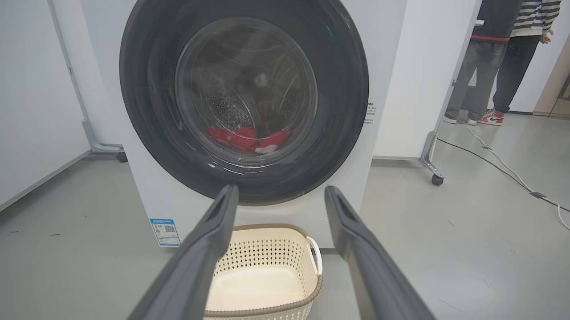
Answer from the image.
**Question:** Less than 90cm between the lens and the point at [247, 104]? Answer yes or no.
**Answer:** yes

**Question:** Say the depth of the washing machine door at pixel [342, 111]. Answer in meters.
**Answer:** Estimated at 0.430m.

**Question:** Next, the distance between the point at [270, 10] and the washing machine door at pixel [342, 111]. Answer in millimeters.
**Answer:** It's about 221mm.

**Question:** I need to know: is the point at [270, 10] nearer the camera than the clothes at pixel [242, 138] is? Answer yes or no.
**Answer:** yes

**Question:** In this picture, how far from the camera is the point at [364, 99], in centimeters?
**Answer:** It's about 40.8cm away.

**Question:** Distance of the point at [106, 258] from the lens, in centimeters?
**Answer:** It's 63.8cm away.

